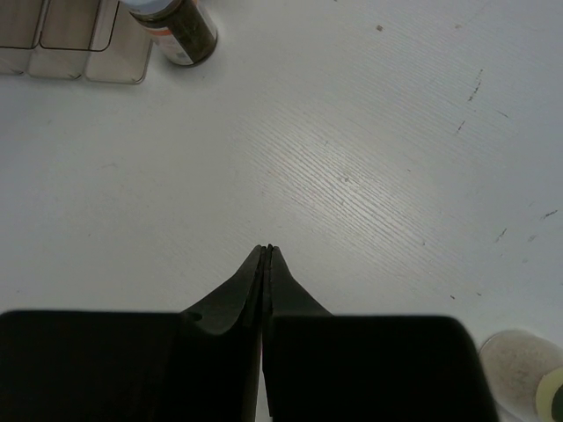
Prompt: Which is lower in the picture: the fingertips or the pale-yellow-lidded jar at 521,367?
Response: The pale-yellow-lidded jar at 521,367 is lower in the picture.

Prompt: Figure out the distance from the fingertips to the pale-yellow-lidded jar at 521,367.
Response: Estimated at 250 millimeters.

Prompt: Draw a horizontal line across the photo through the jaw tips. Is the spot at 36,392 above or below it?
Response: In the photo, the spot at 36,392 is below the jaw tips.

